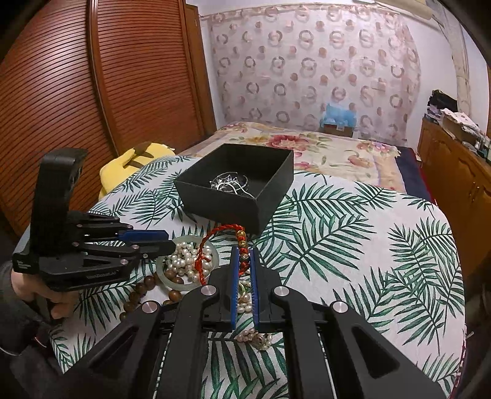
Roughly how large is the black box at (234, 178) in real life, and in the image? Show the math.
Actual size ≈ 14.1 cm
Edge pixels: (193, 164), (283, 196)
Apparent size = √((283 - 193)² + (196 - 164)²) = 96 px
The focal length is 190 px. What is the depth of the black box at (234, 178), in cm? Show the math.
Depth = focal length × actual size / apparent size = 190 × 14.1 / 96 = 27.9 cm
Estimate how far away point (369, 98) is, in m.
1.369
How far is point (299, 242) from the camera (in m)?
0.210
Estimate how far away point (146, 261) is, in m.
0.213
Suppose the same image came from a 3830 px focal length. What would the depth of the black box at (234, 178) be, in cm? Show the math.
Depth = focal length × actual size / apparent size = 3830 × 14.1 / 96 = 562.5 cm
